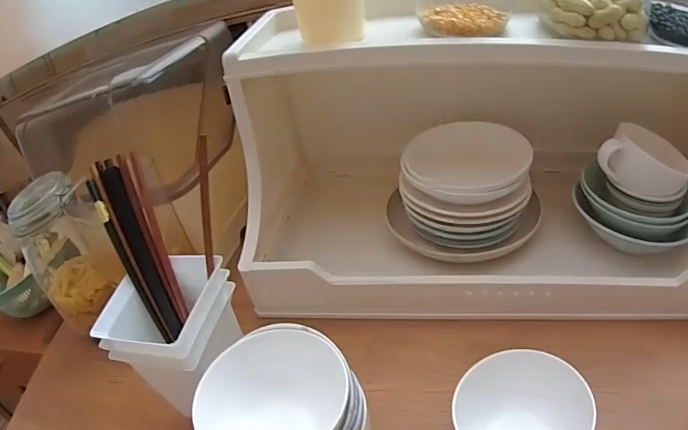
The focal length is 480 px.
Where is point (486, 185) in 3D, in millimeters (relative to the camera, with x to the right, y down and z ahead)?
(152, -35, 503)

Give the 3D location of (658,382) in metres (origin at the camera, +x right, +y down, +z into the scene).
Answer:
(0.297, 0.150, 0.360)

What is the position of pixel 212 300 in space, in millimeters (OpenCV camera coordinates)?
(-106, 64, 367)

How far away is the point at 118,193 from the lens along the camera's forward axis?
0.398 m

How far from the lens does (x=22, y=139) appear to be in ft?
1.830

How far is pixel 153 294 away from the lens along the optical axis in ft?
1.317

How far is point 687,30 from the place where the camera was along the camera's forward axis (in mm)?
372

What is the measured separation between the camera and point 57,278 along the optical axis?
546 mm

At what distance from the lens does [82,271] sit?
1.873 feet

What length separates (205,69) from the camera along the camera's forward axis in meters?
0.574

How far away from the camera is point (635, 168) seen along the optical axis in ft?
1.464

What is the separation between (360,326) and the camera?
47.7cm
